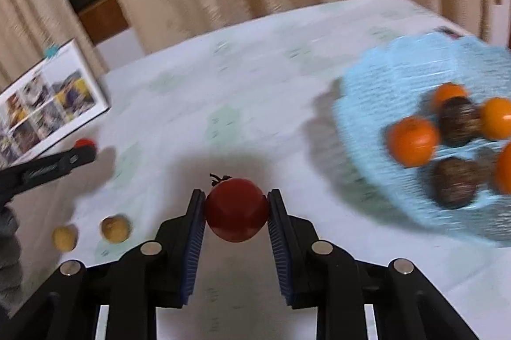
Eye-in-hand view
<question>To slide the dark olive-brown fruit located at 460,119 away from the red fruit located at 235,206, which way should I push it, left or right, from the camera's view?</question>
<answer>right</answer>
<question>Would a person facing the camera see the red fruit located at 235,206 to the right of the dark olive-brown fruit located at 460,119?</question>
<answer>yes</answer>
